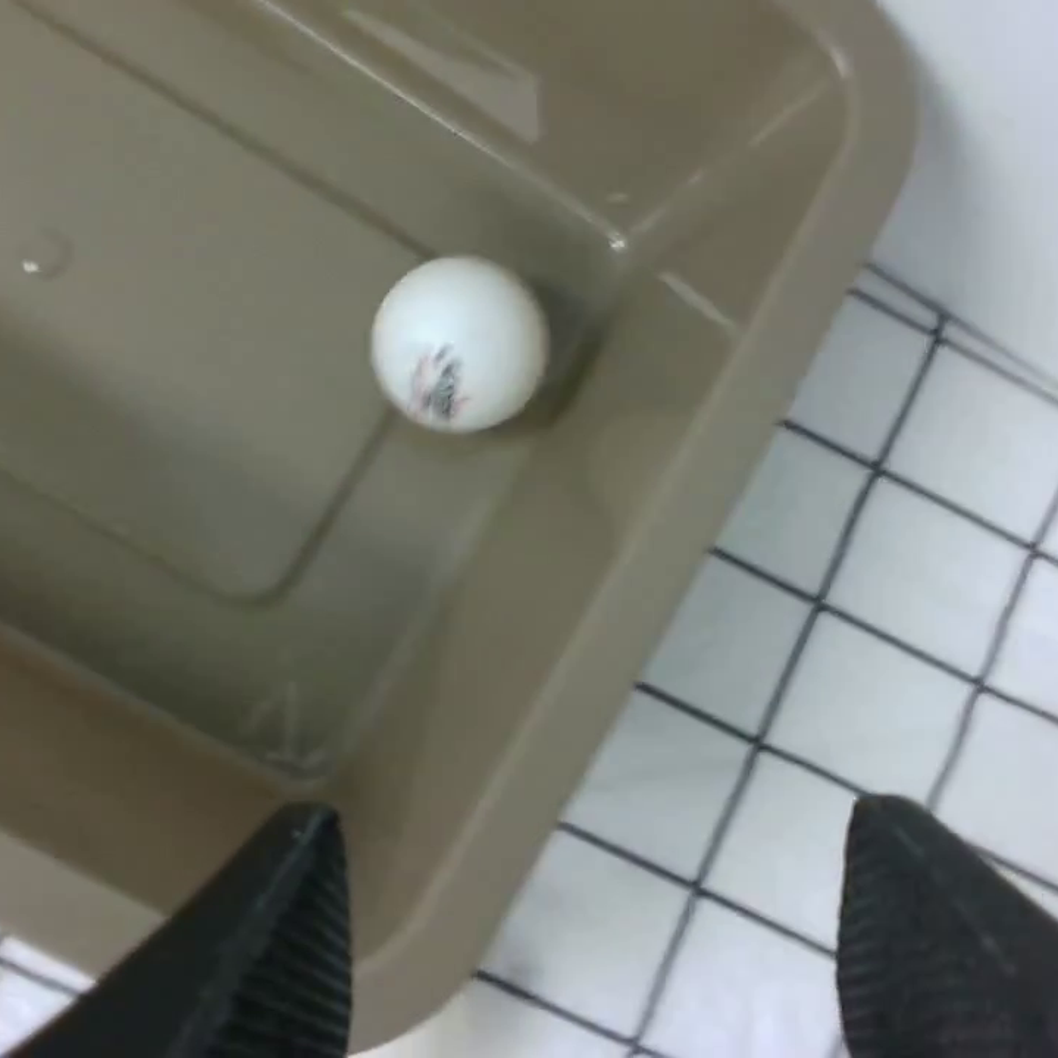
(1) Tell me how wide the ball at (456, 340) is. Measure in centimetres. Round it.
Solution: It's about 4 cm across.
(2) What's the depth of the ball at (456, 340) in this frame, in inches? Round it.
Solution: The camera is 11 in from the ball at (456, 340).
